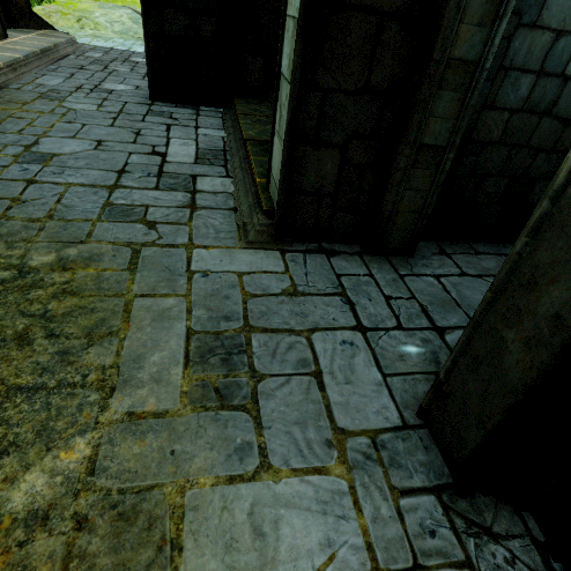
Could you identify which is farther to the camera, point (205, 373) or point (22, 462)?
point (205, 373)

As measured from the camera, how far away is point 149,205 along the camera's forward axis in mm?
4422

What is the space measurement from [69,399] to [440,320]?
2960 millimetres

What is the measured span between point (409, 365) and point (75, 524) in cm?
231

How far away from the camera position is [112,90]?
8.66 m

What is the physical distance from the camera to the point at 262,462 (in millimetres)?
2043

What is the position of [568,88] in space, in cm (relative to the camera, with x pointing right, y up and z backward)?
(282, 194, -376)

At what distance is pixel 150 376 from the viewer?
245 cm

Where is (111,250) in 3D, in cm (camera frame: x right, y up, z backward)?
(-164, 32, -358)

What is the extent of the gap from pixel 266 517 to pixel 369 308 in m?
2.01

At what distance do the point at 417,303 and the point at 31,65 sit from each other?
10.6 metres

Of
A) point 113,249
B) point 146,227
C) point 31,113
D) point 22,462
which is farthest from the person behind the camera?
point 31,113

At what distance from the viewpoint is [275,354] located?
274 centimetres

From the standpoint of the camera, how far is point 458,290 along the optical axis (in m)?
3.77

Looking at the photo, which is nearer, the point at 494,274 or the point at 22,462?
the point at 22,462

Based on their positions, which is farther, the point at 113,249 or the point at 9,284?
the point at 113,249

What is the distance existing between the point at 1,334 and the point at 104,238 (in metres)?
1.40

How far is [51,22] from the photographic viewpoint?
1638 centimetres

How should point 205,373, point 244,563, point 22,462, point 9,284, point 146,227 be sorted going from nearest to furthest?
point 244,563 → point 22,462 → point 205,373 → point 9,284 → point 146,227

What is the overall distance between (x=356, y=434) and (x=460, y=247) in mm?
3195

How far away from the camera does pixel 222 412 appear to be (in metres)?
2.28

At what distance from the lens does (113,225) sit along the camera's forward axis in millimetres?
3946

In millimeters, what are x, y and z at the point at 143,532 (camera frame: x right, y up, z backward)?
(-671, -1179, -1695)
